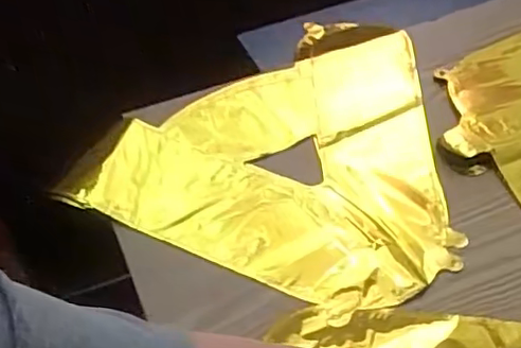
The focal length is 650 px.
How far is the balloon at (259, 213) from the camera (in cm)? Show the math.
Endpoints: (56, 193), (422, 87)
Actual size ≈ 35.2 cm
Apparent size = √((422 − 56)² + (193 − 87)²) = 381 px
Depth = focal length × actual size / apparent size = 650 × 35.2 / 381 = 60.1 cm
